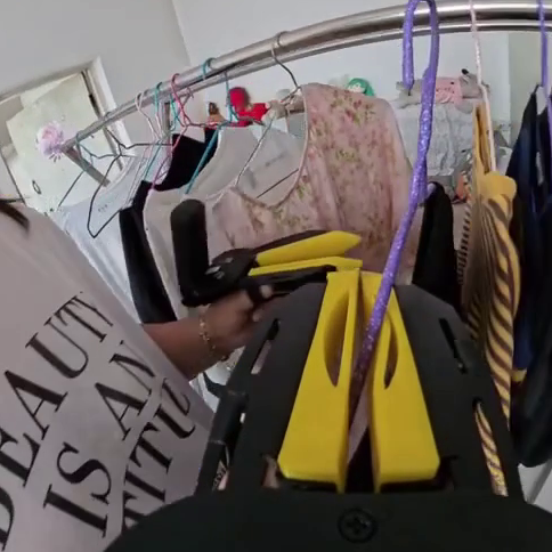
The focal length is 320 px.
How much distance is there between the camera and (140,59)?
2.138m

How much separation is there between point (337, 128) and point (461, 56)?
6.792 feet

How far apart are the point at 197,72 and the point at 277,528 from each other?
2.173 feet

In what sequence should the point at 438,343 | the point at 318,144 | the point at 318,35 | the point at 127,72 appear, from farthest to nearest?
1. the point at 127,72
2. the point at 318,144
3. the point at 318,35
4. the point at 438,343

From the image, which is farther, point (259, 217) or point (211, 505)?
point (259, 217)

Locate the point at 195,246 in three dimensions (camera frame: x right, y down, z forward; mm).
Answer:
(-78, -28, 307)

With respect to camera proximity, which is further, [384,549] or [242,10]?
[242,10]

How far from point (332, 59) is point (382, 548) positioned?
266.5 cm

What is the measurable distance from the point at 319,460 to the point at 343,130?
522 millimetres

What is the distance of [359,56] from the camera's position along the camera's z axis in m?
1.980

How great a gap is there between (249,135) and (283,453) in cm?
63.4

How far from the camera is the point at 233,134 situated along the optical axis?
0.595 m

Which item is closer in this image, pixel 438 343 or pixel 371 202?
pixel 438 343

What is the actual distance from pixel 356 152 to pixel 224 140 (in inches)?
9.87

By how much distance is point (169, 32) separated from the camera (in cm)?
228.8

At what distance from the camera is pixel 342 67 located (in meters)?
2.089

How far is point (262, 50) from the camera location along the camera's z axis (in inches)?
17.19

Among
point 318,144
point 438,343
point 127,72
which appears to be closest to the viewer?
point 438,343

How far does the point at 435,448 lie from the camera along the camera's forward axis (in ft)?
0.182

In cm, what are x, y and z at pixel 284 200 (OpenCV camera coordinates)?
(1.1, -11.9, 49.5)

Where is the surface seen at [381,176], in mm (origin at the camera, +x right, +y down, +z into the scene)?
(186, -183, 539)

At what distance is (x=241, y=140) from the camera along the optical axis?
1.959ft

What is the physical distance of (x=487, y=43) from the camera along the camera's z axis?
147.2 cm
